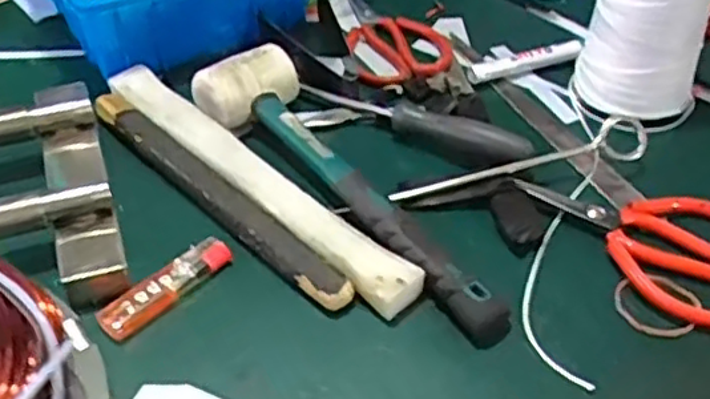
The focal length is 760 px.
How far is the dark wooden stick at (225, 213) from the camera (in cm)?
51.1
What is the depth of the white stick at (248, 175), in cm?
52.2
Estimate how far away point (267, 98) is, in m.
0.474
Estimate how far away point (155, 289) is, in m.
0.452
